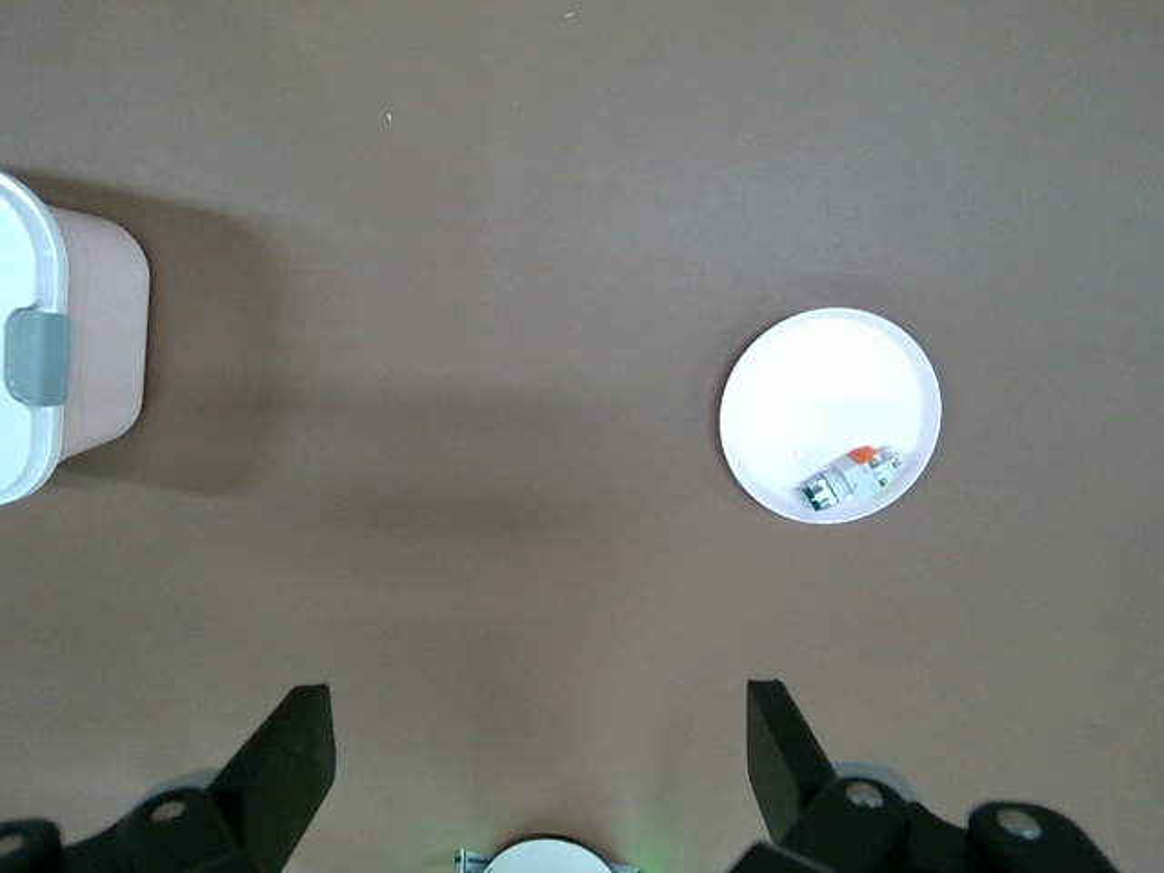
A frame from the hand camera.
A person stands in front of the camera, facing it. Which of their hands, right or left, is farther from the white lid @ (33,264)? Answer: left
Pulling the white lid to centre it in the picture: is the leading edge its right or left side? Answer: right
